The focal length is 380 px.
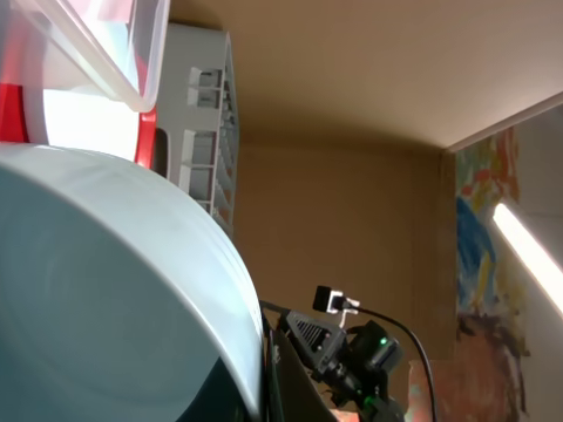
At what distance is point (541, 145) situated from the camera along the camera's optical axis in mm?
2694

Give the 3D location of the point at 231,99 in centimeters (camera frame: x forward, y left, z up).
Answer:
(79.5, 10.5, 23.5)

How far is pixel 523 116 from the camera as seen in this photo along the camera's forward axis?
876mm

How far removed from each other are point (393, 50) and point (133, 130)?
1.490 feet

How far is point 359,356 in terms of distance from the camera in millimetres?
605

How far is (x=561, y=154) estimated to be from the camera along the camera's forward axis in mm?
2573

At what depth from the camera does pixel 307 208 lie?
3.863 ft

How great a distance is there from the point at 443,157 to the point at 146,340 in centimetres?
124.3

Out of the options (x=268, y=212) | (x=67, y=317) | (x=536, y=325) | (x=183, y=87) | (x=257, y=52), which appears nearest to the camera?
(x=67, y=317)

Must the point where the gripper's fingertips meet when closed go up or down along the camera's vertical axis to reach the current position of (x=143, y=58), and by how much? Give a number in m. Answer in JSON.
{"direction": "up", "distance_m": 0.110}

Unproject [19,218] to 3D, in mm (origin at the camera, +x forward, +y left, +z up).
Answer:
(106, 76, -2)

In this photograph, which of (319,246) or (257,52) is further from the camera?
(319,246)

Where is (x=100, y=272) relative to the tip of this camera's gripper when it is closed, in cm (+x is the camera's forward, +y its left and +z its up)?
(2.3, 5.2, 1.5)

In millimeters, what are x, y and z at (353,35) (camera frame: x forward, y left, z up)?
(597, -112, 273)

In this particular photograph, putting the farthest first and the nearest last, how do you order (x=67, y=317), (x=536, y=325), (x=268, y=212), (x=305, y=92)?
(x=536, y=325)
(x=268, y=212)
(x=305, y=92)
(x=67, y=317)

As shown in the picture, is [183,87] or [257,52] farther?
[257,52]

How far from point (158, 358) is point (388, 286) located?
1126 millimetres

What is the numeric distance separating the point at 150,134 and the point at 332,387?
46.3cm

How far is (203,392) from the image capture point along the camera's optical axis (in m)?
0.06

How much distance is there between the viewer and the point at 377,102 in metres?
0.84

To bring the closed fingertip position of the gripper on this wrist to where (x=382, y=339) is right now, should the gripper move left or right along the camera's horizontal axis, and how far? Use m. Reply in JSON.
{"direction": "right", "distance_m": 0.166}

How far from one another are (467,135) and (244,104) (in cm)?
58.7

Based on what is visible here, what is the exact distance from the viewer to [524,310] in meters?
2.87

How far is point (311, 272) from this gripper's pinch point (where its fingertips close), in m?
1.08

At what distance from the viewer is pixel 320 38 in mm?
607

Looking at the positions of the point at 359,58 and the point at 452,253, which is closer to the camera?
the point at 359,58

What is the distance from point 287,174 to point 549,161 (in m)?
2.32
